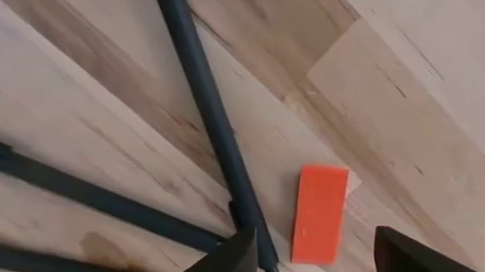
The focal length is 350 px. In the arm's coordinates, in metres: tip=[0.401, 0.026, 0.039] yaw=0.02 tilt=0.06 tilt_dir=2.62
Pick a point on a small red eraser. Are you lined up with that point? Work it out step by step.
Small red eraser: pixel (322, 183)
Where the gripper would land: (318, 193)
Offset right in the picture ~ 0.001 m
Offset up in the picture ~ 0.004 m
Picture right, in the arm's axes = (cos(yaw), sin(yaw)) = (cos(0.02), sin(0.02)) = (1.000, 0.020)
Picture up, in the arm's axes = (-sin(yaw), cos(yaw)) = (-0.020, 1.000)
Move = offset right * picture right + offset up * picture up = 0.001 * (1.000, 0.020) + 0.004 * (-0.020, 1.000) = (0.001, 0.004) m
Goal = tip + move = (0.401, 0.026) + (0.001, 0.004) = (0.402, 0.030) m
Length of the move = sqrt(0.001**2 + 0.004**2) = 0.004 m
Lined up (within 0.02 m)? 0.004 < 0.02, so yes
